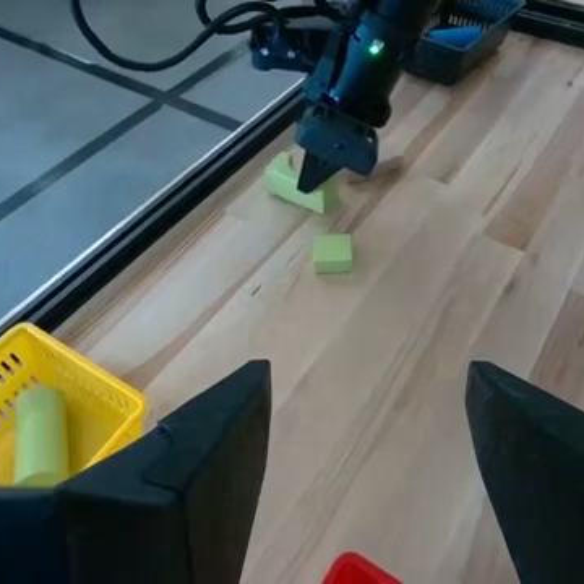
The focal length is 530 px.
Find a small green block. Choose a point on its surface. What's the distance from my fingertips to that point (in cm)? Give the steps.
Where the fingertips would meet: pixel (378, 388), depth ≈ 11.0 cm
Small green block: pixel (331, 245), depth ≈ 43.5 cm
Forward = object depth - fingertip depth = 43.5 - 11.0 = 32.5 cm
Right of the fingertips ≈ -0.9 cm
Down from the fingertips ≈ -6.1 cm
Total distance = sqrt(forward^2 + right^2 + down^2) = sqrt(32.5^2 + (-0.9)^2 + (-6.1)^2) = 33.1 cm
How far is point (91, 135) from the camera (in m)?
2.090
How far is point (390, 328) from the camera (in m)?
0.402
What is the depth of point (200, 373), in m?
0.379
